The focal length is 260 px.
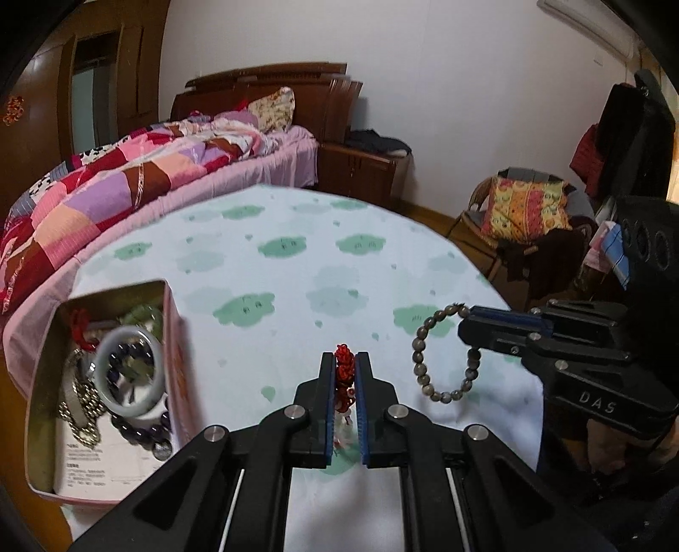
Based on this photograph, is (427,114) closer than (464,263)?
No

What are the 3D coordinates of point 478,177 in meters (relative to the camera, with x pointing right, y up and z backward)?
(0.955, 0.810, -1.535)

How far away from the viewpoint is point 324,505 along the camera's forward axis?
13.1 cm

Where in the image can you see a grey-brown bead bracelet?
[441, 353]

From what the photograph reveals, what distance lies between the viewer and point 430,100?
133.7 cm

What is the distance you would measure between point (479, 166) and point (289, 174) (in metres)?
1.28

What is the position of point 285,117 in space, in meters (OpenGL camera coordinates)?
(-0.377, 1.156, -1.419)

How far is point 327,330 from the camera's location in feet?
0.81

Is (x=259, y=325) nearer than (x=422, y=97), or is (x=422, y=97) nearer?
(x=259, y=325)

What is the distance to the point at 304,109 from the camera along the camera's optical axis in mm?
1467

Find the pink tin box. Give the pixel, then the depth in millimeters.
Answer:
(176, 365), 169 millimeters

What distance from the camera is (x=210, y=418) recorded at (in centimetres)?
16.5

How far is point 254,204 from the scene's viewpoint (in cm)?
41.1

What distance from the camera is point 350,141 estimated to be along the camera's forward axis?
1512mm

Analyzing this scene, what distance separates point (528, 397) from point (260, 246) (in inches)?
14.40

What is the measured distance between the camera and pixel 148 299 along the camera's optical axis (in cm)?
21.0

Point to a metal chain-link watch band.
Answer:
[83, 404]

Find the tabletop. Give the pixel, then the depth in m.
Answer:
(297, 221), 0.387 m

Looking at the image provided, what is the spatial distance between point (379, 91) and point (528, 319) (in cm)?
192.6

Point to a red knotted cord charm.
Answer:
(344, 370)

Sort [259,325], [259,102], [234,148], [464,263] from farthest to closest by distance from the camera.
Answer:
[259,102] > [234,148] > [464,263] > [259,325]

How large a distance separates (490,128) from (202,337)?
192.8cm
